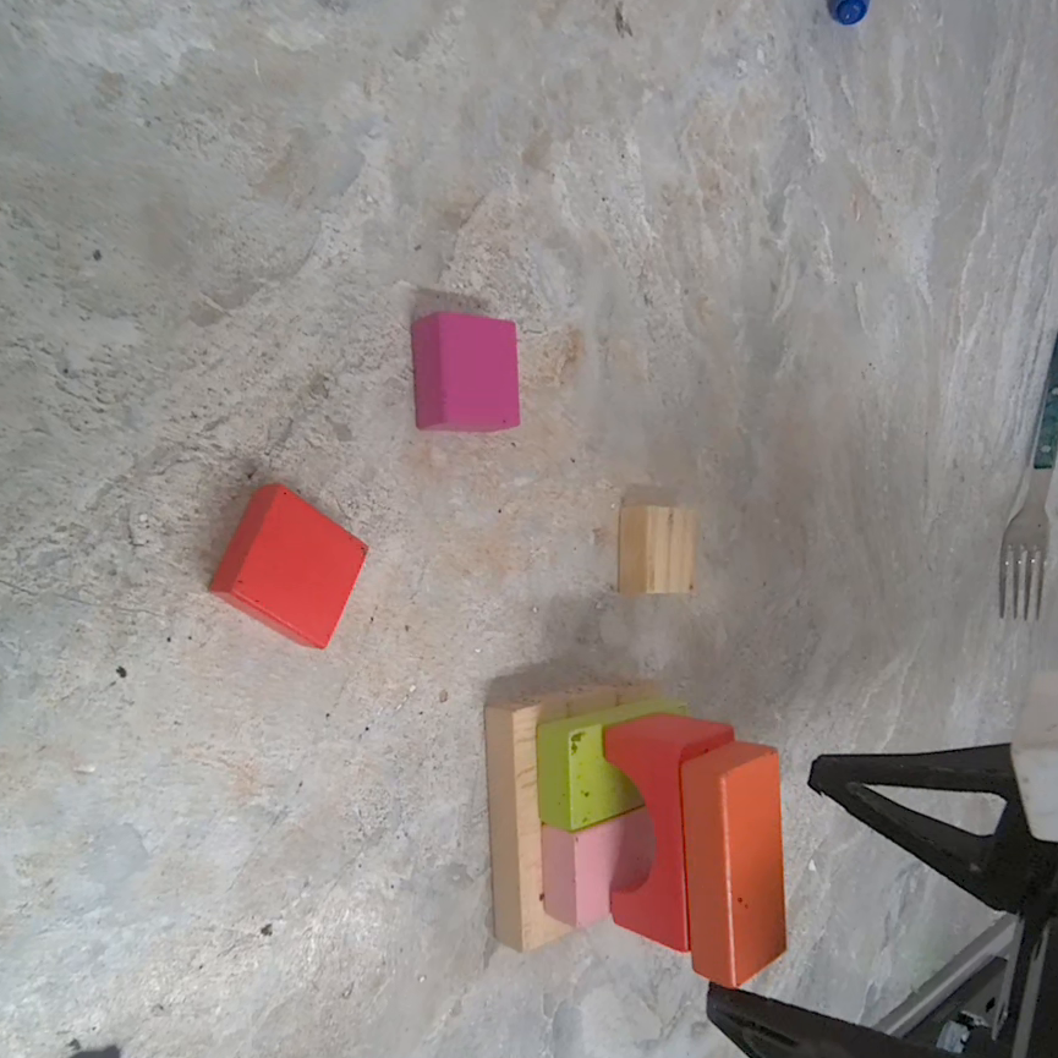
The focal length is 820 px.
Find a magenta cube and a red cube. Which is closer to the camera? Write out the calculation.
Magenta cube: pixel (465, 372), depth ≈ 24.1 cm
Red cube: pixel (291, 565), depth ≈ 20.9 cm
Depths: 20.9 < 24.1
Closer to the camera: red cube
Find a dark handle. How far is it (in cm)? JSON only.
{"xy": [1057, 398], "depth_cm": 57.8}
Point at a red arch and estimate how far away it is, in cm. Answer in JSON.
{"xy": [652, 779], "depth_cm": 24.8}
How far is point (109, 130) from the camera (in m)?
0.192
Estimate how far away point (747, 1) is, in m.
0.346
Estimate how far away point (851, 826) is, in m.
0.431
